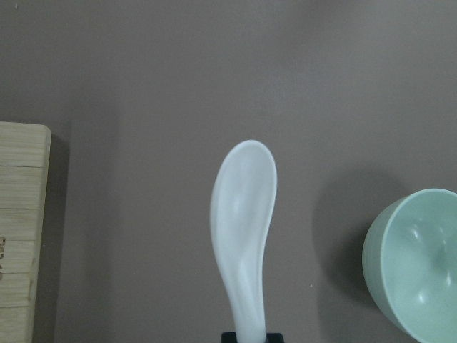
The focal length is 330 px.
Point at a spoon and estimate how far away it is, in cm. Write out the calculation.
Location: (243, 196)
Edge pixels: (211, 239), (265, 242)
Apparent span = √((265 − 211)² + (242 − 239)²) = 54 px
Actual span ≈ 2.6 cm
Distance = focal length × actual span / apparent span = 330 × 2.6 / 54 = 15.9 cm
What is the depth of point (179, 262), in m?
0.277
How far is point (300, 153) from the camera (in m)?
0.327
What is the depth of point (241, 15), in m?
0.336
